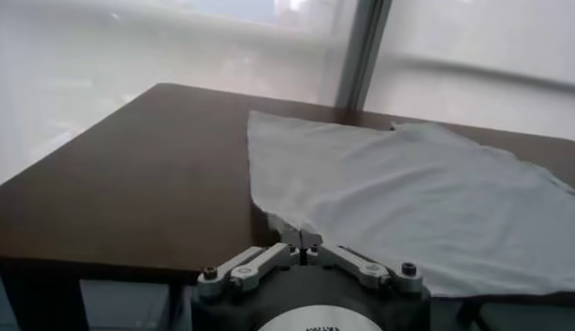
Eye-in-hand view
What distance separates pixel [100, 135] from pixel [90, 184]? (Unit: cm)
About 13.7 cm
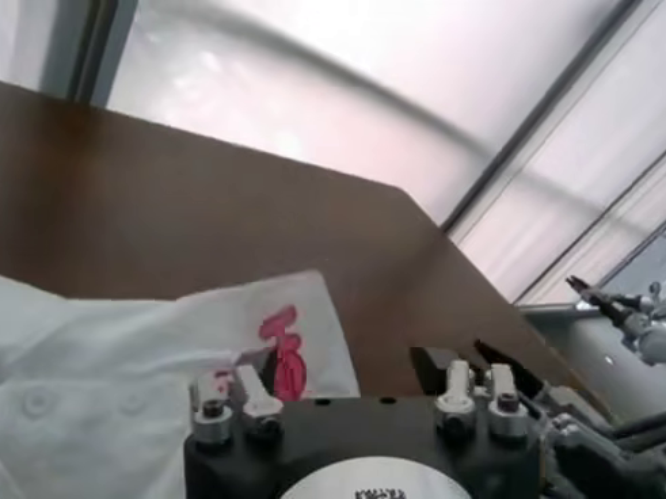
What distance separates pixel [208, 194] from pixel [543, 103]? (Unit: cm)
About 109.7 cm
